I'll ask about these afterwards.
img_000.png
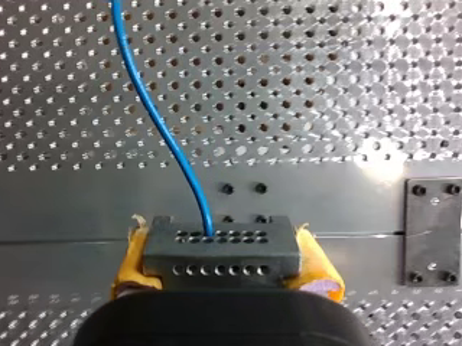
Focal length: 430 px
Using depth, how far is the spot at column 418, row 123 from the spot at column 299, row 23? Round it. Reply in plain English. approx 14 cm
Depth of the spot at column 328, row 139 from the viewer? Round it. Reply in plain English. The spot at column 328, row 139 sits about 40 cm away.
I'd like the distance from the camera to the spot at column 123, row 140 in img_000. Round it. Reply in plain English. Its depth is about 39 cm.
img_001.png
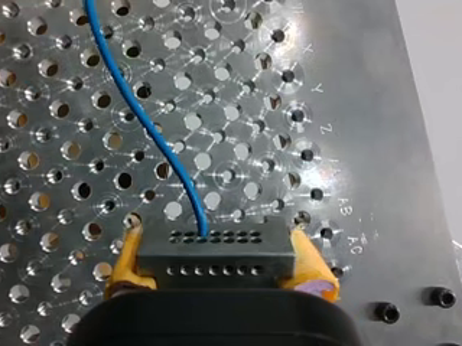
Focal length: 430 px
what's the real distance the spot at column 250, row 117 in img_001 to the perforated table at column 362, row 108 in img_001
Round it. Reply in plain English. They're about 6 cm apart.
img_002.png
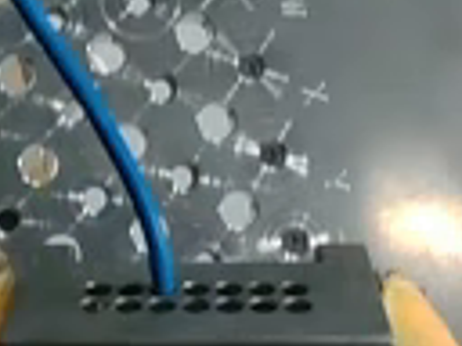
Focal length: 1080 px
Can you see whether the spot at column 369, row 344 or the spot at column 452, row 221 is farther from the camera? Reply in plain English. The spot at column 452, row 221 is farther.
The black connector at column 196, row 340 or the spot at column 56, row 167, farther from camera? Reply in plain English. Probably the spot at column 56, row 167.
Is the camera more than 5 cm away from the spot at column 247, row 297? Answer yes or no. yes
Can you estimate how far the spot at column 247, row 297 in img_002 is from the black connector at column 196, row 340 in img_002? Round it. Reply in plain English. Roughly 1 cm.
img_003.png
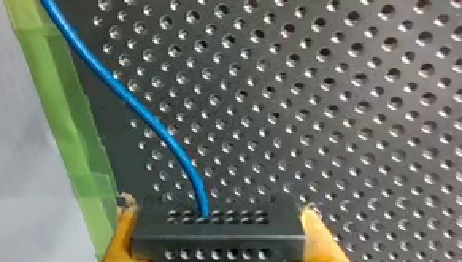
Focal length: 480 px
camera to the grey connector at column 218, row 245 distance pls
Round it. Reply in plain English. That's 11 cm.
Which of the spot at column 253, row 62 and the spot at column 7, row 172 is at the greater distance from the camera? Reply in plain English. The spot at column 7, row 172 is further.
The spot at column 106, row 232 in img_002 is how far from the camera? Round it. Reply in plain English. I'd estimate 23 cm.
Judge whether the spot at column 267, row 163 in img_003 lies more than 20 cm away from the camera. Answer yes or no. yes
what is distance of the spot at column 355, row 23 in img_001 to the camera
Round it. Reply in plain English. The spot at column 355, row 23 in img_001 sits about 22 cm away.
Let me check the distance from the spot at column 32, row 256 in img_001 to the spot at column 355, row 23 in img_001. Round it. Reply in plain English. 19 cm
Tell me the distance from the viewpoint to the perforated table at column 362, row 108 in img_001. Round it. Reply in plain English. Around 22 cm.
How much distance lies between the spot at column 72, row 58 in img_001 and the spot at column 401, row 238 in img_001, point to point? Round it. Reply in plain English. They're about 18 cm apart.
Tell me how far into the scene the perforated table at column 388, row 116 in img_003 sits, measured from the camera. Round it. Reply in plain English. Close to 33 cm.
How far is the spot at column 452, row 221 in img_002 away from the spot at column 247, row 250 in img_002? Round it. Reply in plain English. About 5 cm apart.
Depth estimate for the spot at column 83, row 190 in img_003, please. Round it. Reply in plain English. The camera is 42 cm from the spot at column 83, row 190 in img_003.
